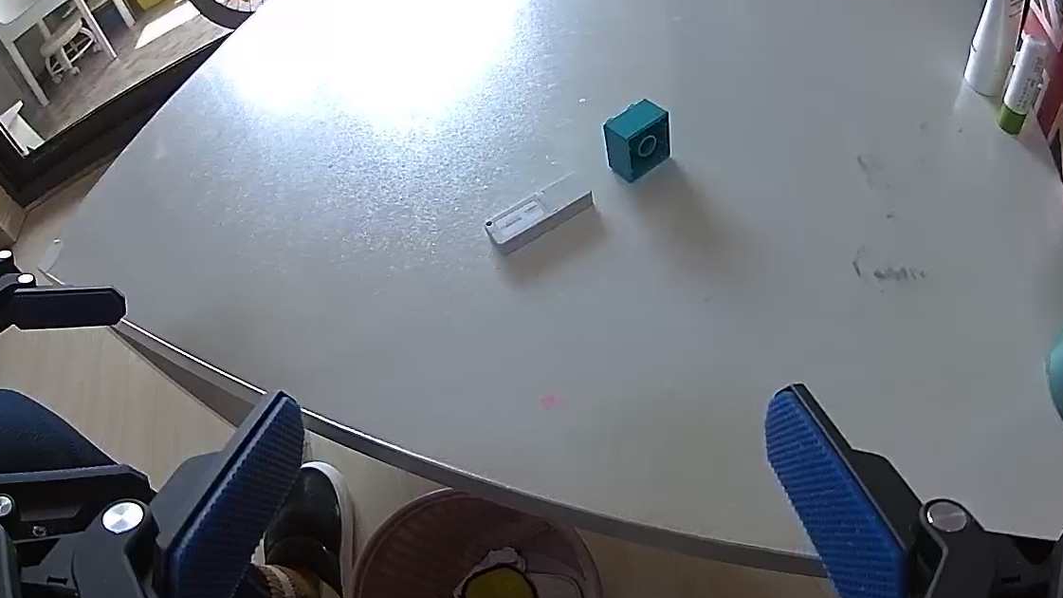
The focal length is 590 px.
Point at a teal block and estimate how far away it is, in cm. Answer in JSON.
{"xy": [638, 139], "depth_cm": 29.9}
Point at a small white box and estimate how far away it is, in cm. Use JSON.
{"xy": [539, 219], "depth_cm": 29.9}
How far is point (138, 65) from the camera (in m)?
1.792
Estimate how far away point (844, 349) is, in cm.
22.8
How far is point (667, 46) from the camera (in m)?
0.392
